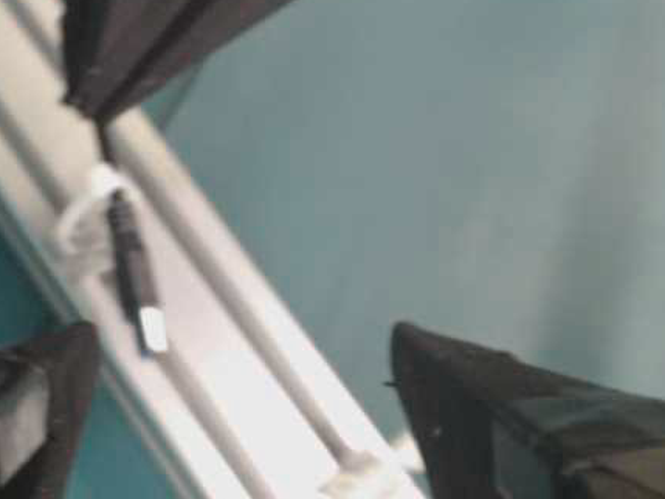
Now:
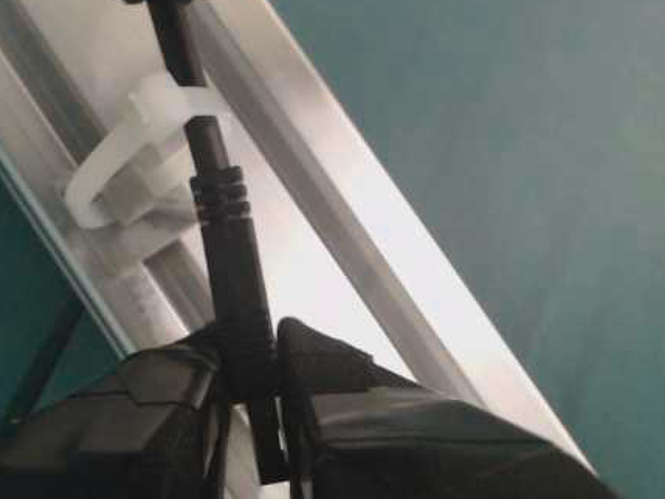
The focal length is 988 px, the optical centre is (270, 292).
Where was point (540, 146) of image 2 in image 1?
[326, 241]
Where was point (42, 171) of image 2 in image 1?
[41, 227]
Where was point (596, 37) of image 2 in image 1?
[360, 183]
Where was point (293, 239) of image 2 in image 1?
[179, 269]
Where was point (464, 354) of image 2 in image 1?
[273, 333]
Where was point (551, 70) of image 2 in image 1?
[333, 200]
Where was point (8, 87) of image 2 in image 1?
[23, 184]
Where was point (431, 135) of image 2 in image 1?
[262, 232]
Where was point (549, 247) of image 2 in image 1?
[332, 296]
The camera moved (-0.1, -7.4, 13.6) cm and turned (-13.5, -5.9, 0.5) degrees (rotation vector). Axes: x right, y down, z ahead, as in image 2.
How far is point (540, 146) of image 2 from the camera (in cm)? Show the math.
Match in image 1: (326, 241)
Lens distortion: small
With the camera's turn undone = (326, 241) rotated by (13.5, 5.9, -0.5) degrees = (432, -3)
Parallax in y = -3 - 146 = -149 px
Pixels from centre = -3 - 292 = -295 px
Depth = (focal length · move down - pixels from centre · move ahead) / parallax = (988 · (-7.4) - (-295) · 13.6) / (-149) = (-7311.2 - (-4012)) / (-149) = -3299.2 / (-149) = 22.1 cm
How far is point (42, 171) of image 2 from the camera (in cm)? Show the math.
Match in image 1: (41, 227)
Lens distortion: small
With the camera's turn undone = (41, 227) rotated by (13.5, 5.9, -0.5) degrees = (137, -10)
Parallax in y = -10 - 171 = -181 px
Pixels from centre = -10 - 292 = -302 px
Depth = (focal length · move down - pixels from centre · move ahead) / parallax = (988 · (-7.4) - (-302) · 13.6) / (-181) = (-7311.2 - (-4107.2)) / (-181) = -3204 / (-181) = 17.7 cm
